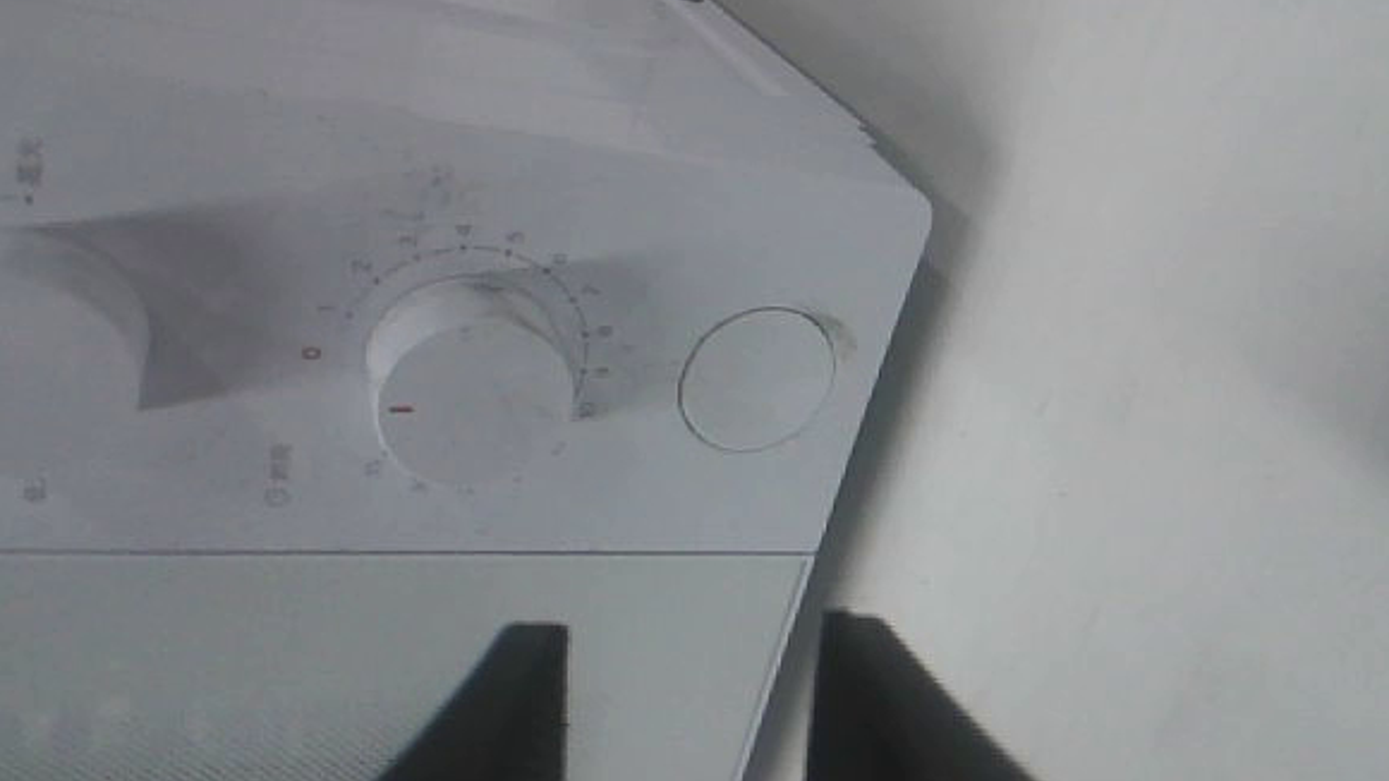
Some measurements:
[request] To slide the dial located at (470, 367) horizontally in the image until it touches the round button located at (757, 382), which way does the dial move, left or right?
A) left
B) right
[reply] B
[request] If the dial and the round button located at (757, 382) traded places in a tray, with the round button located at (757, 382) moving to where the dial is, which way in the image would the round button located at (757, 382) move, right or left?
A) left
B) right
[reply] A
